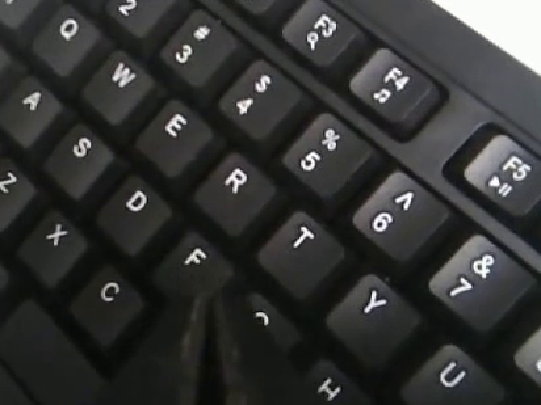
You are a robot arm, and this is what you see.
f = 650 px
how much further forward from fingertips to the keyboard seen at [146, 104]
Give it in cm. A rough figure will do. Leave out the unit.
Answer:
5
Which way is the keyboard seen at [146, 104], left or right of the gripper jaws?
Answer:
left
How far is the keyboard seen at [146, 104] from the tool's pointing line, up or down, in the wrist camera image, in cm? A rough figure will do. Leave out the unit. Count down as positive.
Answer:
-4
